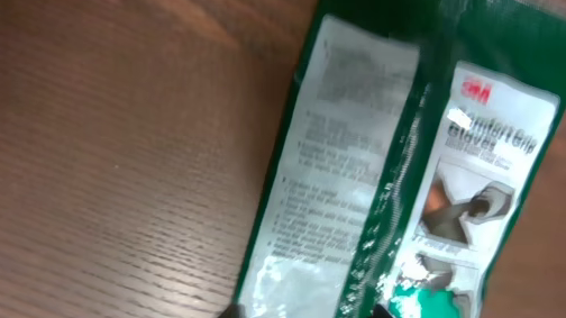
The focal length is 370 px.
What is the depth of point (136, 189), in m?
0.183
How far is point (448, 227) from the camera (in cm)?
18.4
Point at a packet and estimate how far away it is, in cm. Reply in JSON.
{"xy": [437, 71], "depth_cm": 17.8}
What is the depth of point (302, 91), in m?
0.176
